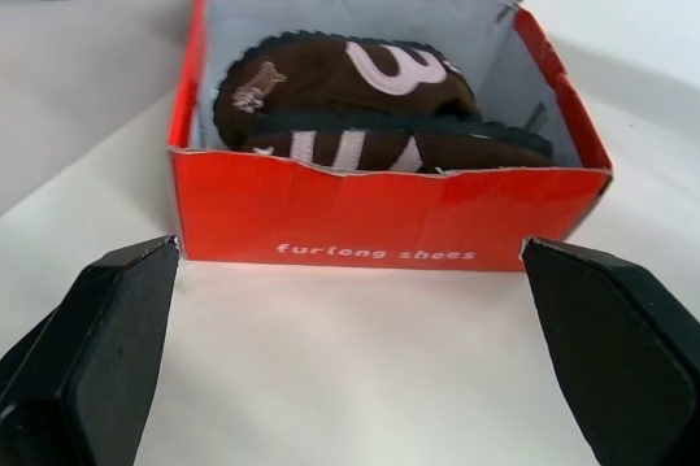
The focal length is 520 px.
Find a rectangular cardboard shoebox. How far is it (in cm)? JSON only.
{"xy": [248, 208], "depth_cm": 23.2}
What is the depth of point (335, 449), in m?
0.218
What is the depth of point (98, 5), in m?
0.406
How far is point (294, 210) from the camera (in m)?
0.233
